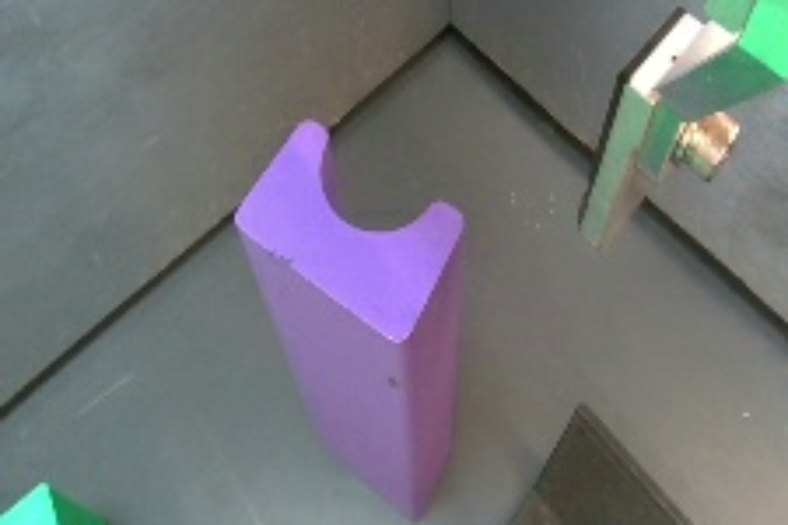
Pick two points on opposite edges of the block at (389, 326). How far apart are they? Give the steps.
Physical size ≈ 13.9 cm
Edge pixels: (311, 124), (443, 467)
Size in the image = √((443 - 311)² + (467 - 124)²) = 368 px
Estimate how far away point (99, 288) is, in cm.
29.7
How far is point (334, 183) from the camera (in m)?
0.18
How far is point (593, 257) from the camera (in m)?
0.33
